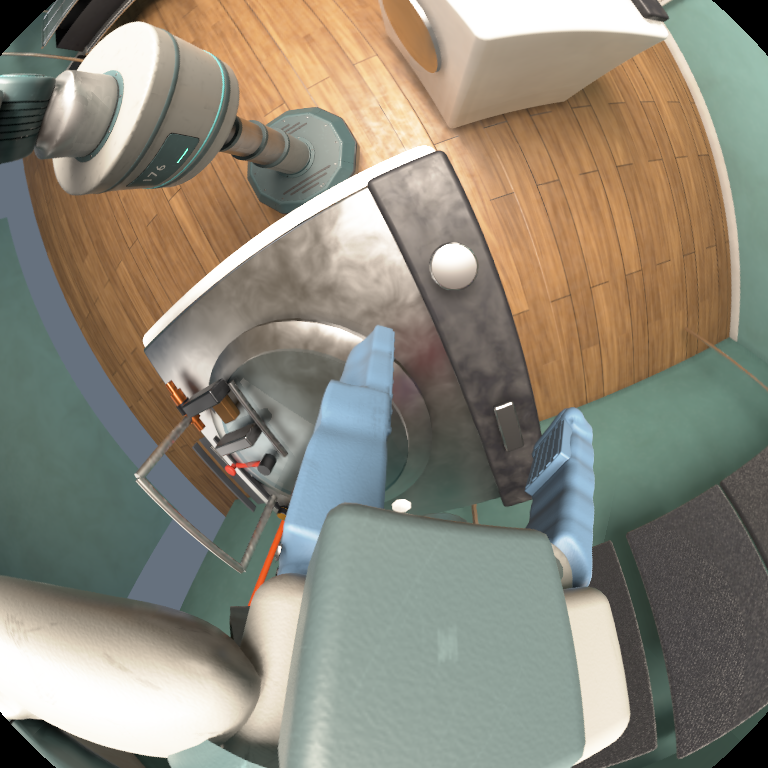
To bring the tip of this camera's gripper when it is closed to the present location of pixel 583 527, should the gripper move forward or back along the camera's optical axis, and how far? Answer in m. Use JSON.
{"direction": "back", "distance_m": 0.075}

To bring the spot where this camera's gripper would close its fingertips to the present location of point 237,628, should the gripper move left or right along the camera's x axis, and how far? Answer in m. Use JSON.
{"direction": "left", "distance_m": 0.027}

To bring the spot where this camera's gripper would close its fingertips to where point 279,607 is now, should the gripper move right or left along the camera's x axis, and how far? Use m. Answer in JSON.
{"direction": "left", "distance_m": 0.017}

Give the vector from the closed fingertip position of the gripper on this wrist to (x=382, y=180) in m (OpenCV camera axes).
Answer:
(-0.003, -0.281, 0.223)

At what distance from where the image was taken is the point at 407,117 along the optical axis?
1.025 metres

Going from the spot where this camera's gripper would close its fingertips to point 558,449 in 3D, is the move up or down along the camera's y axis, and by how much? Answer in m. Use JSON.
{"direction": "down", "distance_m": 0.041}

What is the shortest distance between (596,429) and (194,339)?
193.5 centimetres

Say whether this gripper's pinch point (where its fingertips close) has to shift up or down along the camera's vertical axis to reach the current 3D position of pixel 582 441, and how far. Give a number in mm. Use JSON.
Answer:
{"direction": "down", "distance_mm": 39}

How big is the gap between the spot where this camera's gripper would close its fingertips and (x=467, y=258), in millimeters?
304

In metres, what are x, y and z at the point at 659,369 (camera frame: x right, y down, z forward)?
(1.872, -0.099, 1.469)

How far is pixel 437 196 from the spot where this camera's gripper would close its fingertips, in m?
0.351

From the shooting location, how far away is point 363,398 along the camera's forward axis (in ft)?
0.296

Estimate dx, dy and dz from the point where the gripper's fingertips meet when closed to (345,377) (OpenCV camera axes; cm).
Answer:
(-1.6, 1.0, -3.4)

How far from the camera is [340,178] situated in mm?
1076

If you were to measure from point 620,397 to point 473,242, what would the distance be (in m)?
1.818

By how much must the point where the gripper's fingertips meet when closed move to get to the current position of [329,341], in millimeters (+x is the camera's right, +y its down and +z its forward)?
(-98, -62, 379)

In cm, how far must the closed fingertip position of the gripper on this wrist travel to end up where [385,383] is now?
4.9

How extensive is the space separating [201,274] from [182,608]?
2.500m

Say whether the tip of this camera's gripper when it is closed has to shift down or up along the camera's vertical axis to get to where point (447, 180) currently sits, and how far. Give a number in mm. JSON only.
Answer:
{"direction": "up", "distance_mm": 279}

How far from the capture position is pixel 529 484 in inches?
4.76
